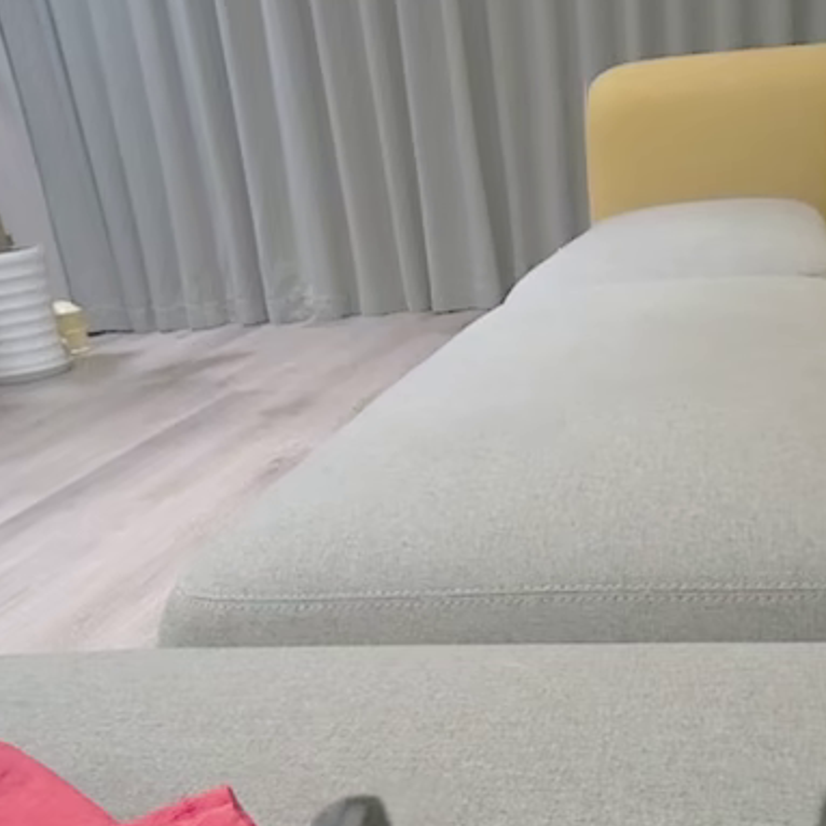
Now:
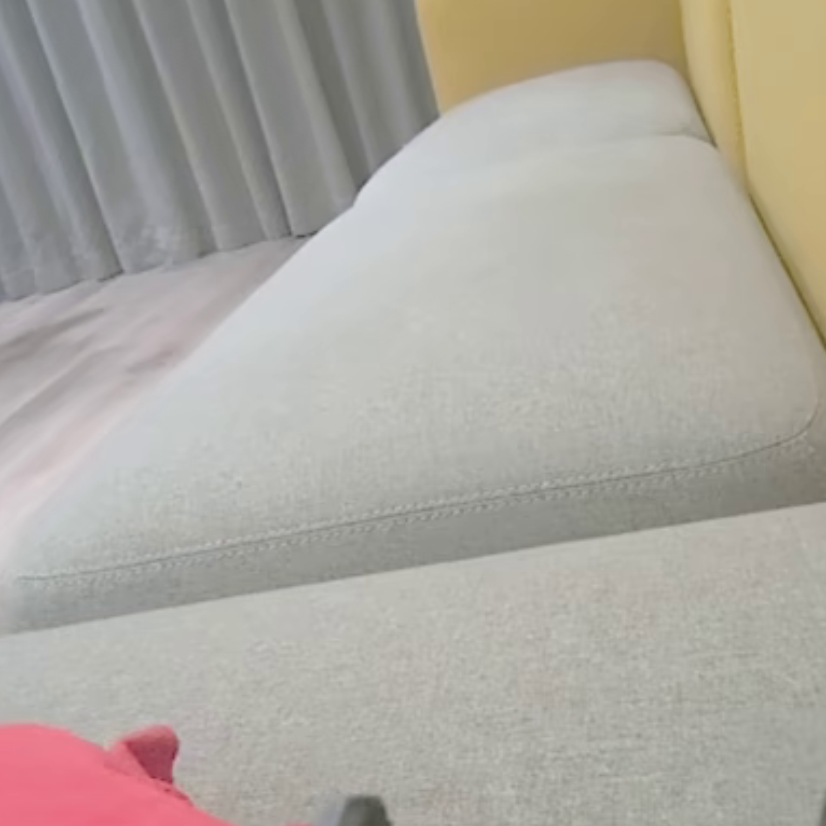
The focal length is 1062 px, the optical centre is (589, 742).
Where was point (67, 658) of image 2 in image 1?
[260, 677]
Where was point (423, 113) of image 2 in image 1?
[575, 218]
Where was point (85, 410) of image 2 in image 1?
[219, 444]
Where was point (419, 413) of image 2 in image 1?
[574, 504]
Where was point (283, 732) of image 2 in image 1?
[465, 771]
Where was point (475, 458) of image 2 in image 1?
[623, 553]
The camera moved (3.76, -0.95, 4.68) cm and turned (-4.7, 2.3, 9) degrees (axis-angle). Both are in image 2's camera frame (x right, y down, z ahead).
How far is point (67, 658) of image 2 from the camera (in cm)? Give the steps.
Same point in image 1: (260, 677)
Lens distortion: small
Corrected for the turn = (260, 677) rotated by (4.7, -2.3, -9) degrees = (197, 645)
Shift in x = 197 - 67 = 130 px
Pixels from centre = 197 - 589 = -392 px
Depth = (focal length · move right - pixels from centre · move ahead) / shift = (1062 · 3.76 - (-392) · 4.68) / 130 = (3993.12 - (-1834.56)) / 130 = 5827.68 / 130 = 44.8 cm
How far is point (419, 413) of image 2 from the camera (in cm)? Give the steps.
Same point in image 1: (574, 504)
Lens distortion: small
Corrected for the turn = (574, 504) rotated by (4.7, -2.3, -9) degrees = (486, 419)
Shift in x = 486 - 419 = 67 px
Pixels from centre = 486 - 589 = -103 px
Depth = (focal length · move right - pixels from centre · move ahead) / shift = (1062 · 3.76 - (-103) · 4.68) / 67 = (3993.12 - (-482.04)) / 67 = 4475.16 / 67 = 66.8 cm
